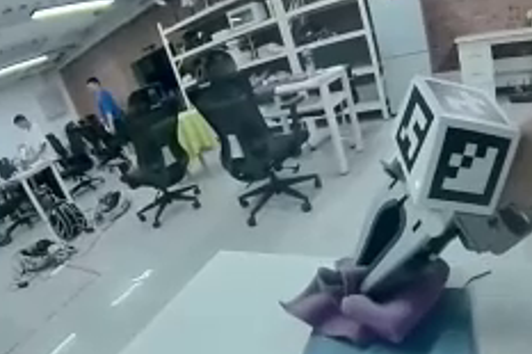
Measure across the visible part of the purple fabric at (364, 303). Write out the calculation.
Actual size ≈ 14.2 cm
Edge pixels: (284, 303), (434, 303)
Apparent size = 434 - 284 = 150 px
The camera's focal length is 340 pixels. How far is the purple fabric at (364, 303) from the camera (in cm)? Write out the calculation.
Distance = focal length · actual size / apparent size = 340 · 14.2 / 150 = 32.2 cm
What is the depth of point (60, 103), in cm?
552.3
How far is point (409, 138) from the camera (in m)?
0.248
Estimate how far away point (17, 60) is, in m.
4.566
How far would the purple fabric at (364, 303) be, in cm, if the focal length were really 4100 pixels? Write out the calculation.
Distance = focal length · actual size / apparent size = 4100 · 14.2 / 150 = 388.1 cm
